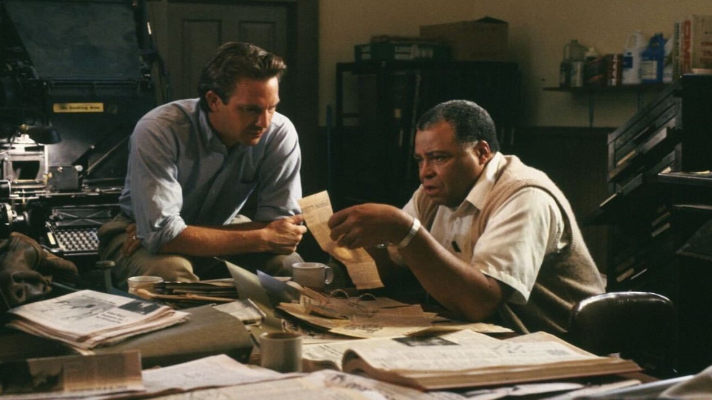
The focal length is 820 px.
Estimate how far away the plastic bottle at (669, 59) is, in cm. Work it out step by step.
Edge pixels: (670, 37), (667, 83)
True size: about 26.3 cm
Size in the image = sqrt((670 - 667)^2 + (83 - 37)^2) = 46 px
Distance from the camera = focal length * true size / size in the image = 820 * 26.3 / 46 = 468.8 cm
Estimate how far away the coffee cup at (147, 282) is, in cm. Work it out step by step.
Edge pixels: (127, 284), (163, 280)
True size: about 8.9 cm
Size in the image = sqrt((163 - 127)^2 + (284 - 280)^2) = 36 px
Distance from the camera = focal length * true size / size in the image = 820 * 8.9 / 36 = 202.7 cm
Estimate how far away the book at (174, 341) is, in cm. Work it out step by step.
Edge pixels: (93, 351), (246, 326)
True size: about 26.9 cm
Size in the image = sqrt((246 - 93)^2 + (351 - 326)^2) = 155 px
Distance from the camera = focal length * true size / size in the image = 820 * 26.9 / 155 = 142.3 cm
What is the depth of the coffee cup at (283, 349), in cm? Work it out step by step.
Edge pixels: (259, 352), (302, 352)
True size: about 7.1 cm
Size in the image = 302 - 259 = 43 px
Distance from the camera = focal length * true size / size in the image = 820 * 7.1 / 43 = 135.4 cm
